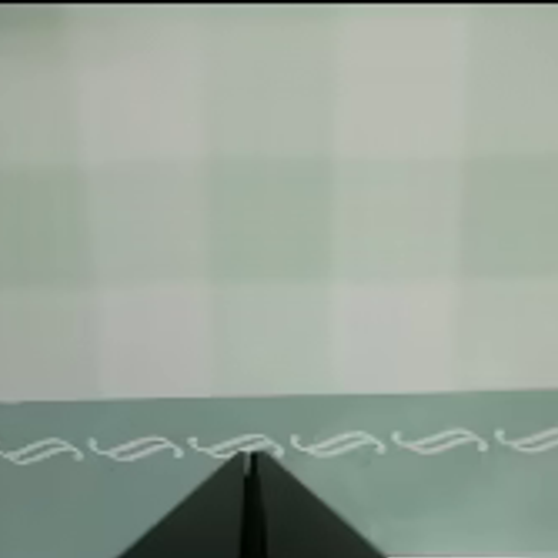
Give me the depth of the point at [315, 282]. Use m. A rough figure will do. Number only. 0.27
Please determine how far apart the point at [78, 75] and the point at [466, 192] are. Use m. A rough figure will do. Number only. 0.13
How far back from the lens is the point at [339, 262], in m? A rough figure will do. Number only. 0.26
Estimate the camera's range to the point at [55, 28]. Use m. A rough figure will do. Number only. 0.24
